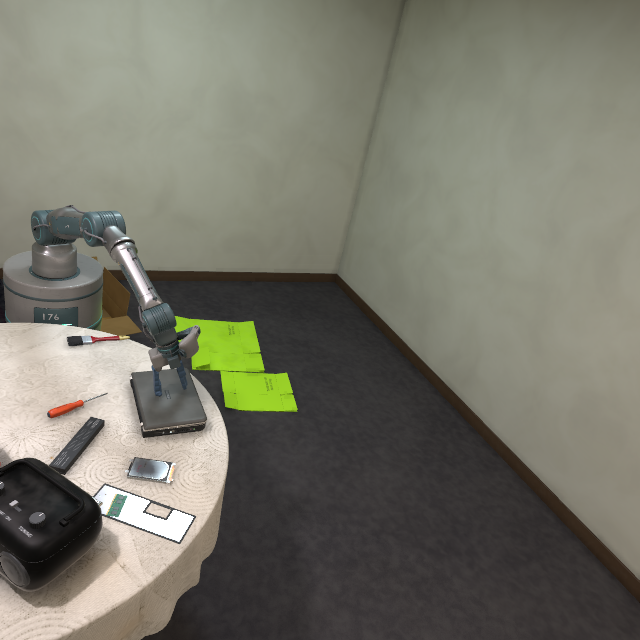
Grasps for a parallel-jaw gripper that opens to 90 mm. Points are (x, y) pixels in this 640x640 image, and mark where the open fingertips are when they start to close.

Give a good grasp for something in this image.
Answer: [[22, 525], [51, 520]]

